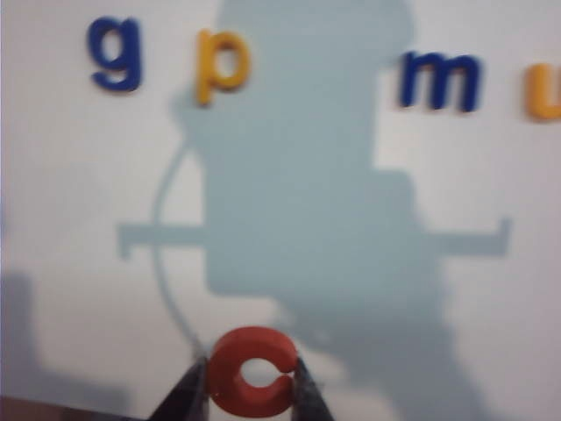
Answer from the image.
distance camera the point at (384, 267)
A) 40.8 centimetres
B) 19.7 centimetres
B

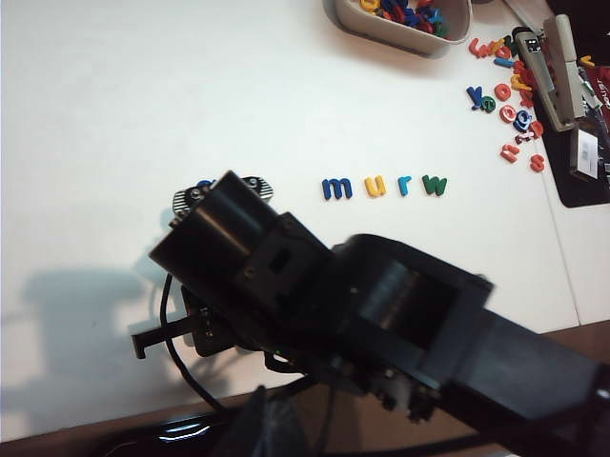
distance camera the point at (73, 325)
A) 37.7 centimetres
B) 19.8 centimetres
A

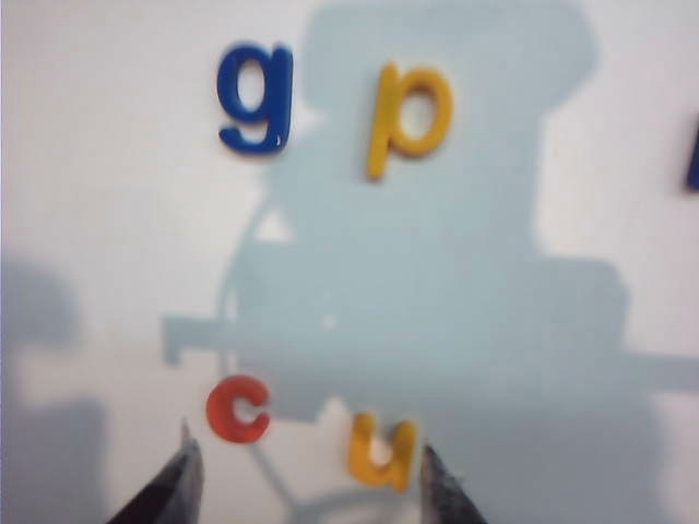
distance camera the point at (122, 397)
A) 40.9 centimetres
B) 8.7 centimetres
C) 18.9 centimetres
C

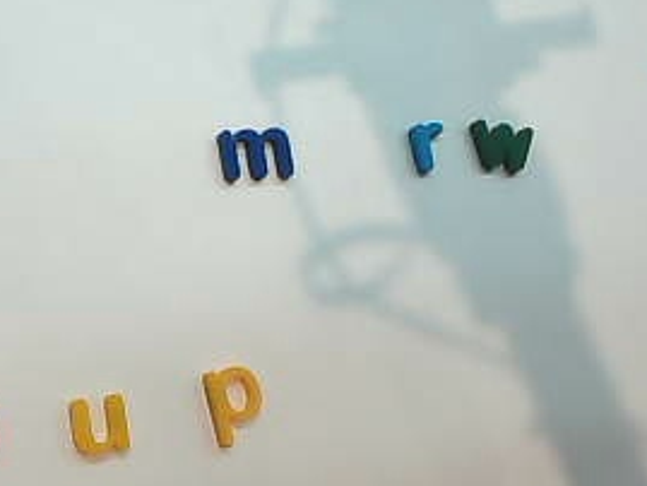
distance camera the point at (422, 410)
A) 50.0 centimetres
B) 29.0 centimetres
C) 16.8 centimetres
A

